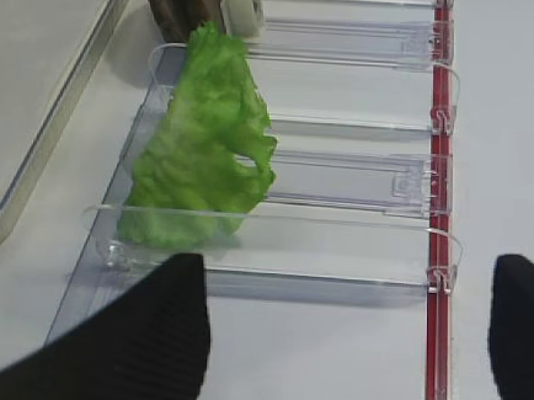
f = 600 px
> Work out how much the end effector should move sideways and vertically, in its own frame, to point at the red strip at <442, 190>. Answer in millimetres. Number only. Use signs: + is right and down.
[51, 72]
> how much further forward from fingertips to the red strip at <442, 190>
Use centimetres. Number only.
20.3
